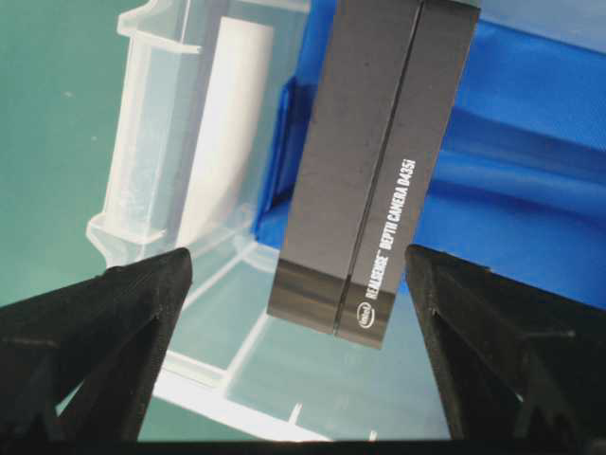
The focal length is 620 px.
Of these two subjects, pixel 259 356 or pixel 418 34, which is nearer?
pixel 418 34

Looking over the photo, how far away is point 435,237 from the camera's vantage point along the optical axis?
0.336 meters

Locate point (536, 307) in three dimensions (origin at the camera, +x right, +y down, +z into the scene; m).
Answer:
(0.039, 0.012, 0.103)

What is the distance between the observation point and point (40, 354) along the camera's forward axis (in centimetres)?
9.0

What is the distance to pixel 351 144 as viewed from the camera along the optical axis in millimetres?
243

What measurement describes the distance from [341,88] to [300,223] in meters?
0.057

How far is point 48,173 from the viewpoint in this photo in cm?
39.1

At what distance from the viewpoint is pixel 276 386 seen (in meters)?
0.253

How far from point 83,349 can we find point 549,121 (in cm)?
26.7

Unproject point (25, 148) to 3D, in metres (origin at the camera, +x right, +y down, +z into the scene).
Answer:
(-0.174, -0.056, 0.390)

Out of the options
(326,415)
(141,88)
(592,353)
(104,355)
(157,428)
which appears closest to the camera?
(592,353)

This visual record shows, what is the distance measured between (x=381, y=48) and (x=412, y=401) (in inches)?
5.92

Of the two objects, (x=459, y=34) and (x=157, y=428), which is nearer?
(x=459, y=34)

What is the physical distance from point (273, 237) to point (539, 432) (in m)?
0.269

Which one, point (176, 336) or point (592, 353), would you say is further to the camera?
point (176, 336)

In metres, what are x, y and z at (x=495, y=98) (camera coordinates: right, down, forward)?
(0.098, -0.069, 0.307)

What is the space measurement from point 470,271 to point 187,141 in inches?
5.32

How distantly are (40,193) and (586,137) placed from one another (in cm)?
32.3

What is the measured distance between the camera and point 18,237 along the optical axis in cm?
40.9

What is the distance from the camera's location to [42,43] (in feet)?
1.213

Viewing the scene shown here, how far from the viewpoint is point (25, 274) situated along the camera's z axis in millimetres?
417

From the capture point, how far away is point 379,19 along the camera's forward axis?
0.229m

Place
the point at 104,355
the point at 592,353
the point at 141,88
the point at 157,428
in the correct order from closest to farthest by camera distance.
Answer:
the point at 592,353, the point at 104,355, the point at 141,88, the point at 157,428
